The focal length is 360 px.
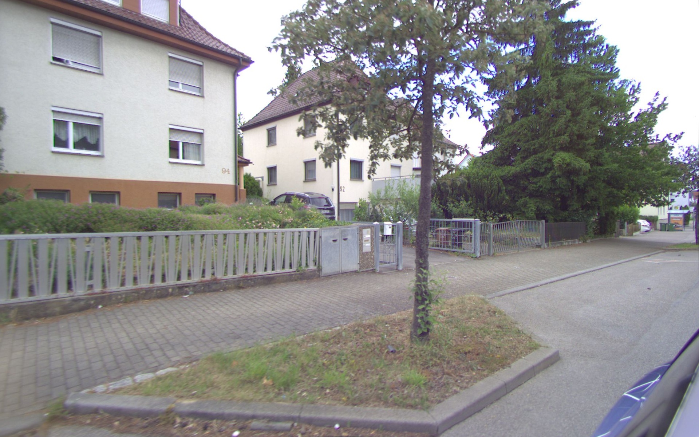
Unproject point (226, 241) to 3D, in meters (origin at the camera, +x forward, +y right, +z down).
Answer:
(7.97, -2.60, 0.57)

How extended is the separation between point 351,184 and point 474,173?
727 centimetres

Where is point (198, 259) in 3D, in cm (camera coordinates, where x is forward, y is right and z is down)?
(615, -248, 73)

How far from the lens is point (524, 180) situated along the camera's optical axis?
20430 millimetres

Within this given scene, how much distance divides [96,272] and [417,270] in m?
6.94

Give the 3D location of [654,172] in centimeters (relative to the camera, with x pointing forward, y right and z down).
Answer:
(2007, 1720, -223)

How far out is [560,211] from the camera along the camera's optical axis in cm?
2046

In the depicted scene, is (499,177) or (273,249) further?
(499,177)

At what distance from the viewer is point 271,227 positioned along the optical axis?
8.55 m

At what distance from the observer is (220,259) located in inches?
252

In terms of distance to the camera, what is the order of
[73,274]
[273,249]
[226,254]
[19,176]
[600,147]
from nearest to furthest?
[73,274] < [226,254] < [273,249] < [19,176] < [600,147]

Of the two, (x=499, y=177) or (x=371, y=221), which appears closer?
(x=371, y=221)

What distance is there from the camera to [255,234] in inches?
268

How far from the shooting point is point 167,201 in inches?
593

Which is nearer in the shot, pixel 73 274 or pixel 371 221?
pixel 73 274

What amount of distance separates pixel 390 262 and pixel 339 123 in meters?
6.11

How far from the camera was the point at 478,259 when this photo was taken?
11636mm

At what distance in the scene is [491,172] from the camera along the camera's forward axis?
20.8 m

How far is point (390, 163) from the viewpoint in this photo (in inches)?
995

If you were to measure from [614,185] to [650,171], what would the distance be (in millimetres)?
1861

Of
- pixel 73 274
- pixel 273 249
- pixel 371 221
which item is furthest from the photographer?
pixel 371 221

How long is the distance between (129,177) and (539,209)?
65.7 feet

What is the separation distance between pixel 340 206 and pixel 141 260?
657 inches
